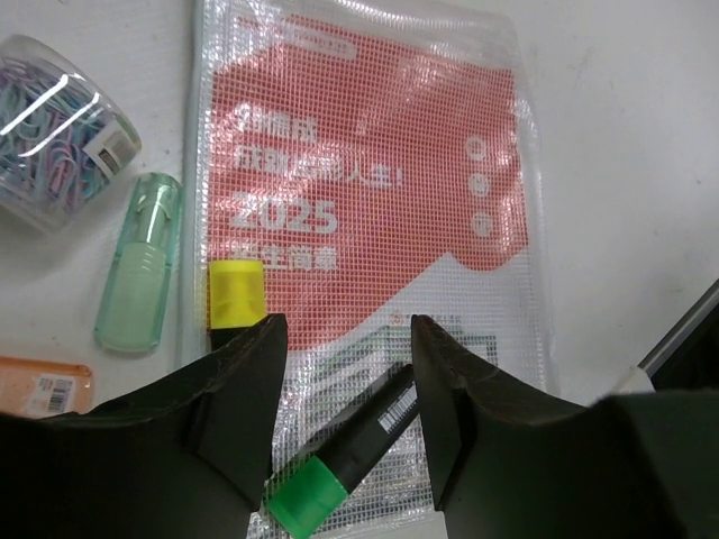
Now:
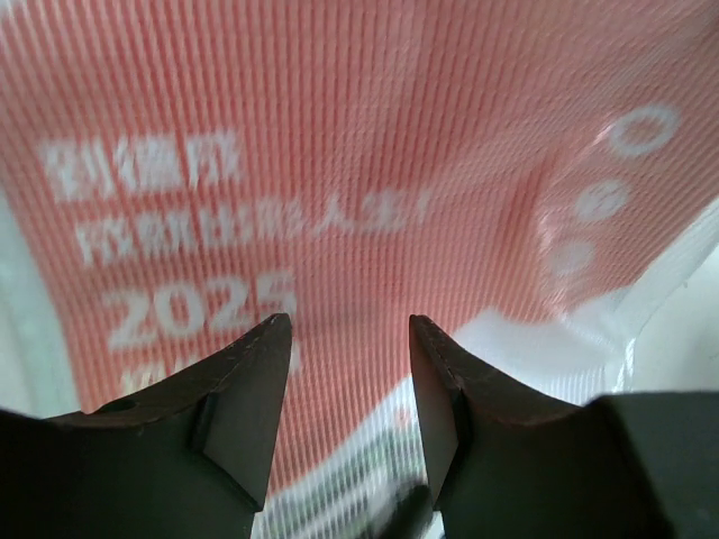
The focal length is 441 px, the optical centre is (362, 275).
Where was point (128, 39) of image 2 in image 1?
out of view
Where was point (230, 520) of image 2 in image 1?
on the gripper
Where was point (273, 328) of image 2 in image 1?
on the gripper
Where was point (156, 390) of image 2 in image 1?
on the gripper
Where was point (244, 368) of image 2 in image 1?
on the gripper
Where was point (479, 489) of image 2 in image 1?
on the gripper
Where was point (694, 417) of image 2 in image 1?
on the gripper
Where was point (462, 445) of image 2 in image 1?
on the gripper
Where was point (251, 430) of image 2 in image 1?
on the gripper
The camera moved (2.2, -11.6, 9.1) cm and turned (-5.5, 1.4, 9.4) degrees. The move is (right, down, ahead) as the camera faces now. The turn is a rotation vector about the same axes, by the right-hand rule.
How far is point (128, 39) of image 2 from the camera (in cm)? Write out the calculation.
In image 1: out of view, so can't triangulate
Depth by eye ≈ 11.5 cm
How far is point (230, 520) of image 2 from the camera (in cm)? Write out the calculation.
In image 1: it moves with the camera, so can't triangulate
Depth by eye ≈ 8.9 cm
